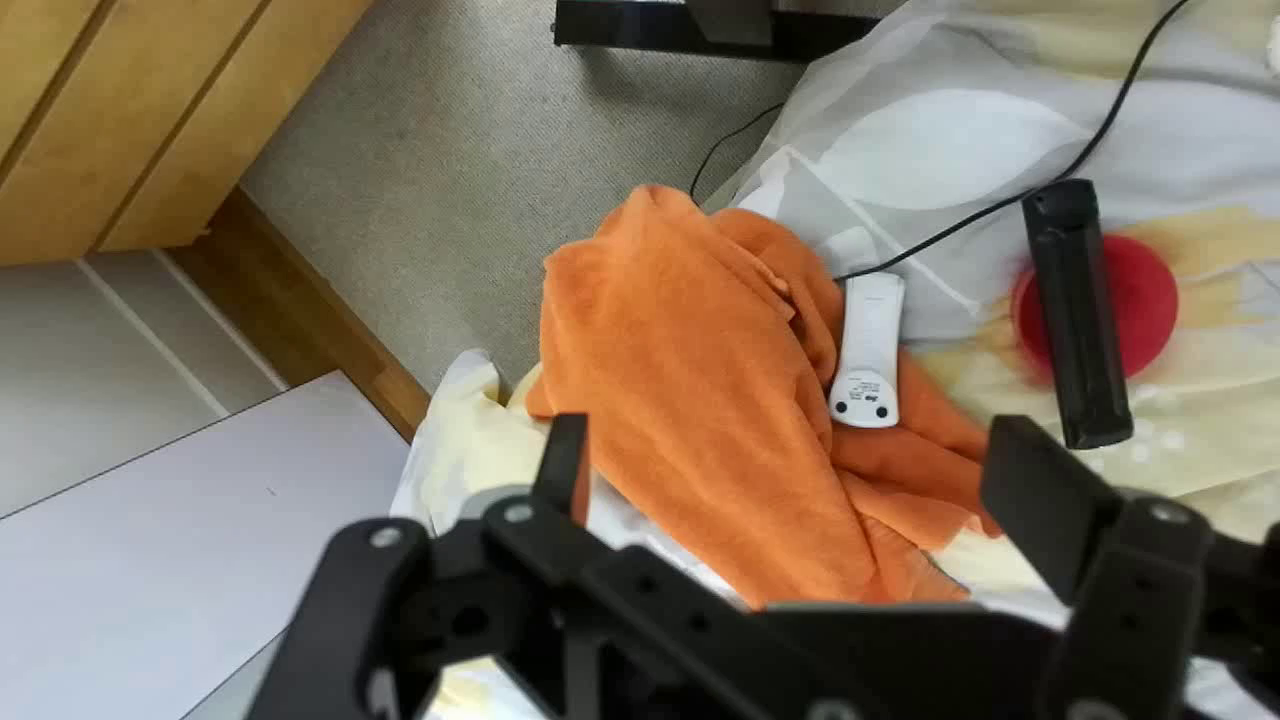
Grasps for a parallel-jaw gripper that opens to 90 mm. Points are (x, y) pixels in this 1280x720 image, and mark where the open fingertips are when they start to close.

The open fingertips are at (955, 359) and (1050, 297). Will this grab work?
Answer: No

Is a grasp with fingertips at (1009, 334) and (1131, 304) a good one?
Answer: Yes

